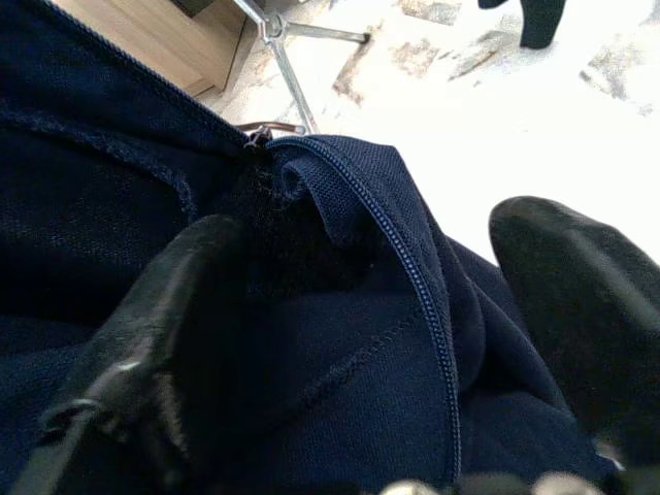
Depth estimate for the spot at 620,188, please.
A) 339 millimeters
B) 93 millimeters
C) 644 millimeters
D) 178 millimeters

C)

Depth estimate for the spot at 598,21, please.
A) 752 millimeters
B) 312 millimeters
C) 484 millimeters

A)

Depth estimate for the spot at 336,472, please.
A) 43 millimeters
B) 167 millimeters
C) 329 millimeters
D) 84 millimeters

D)

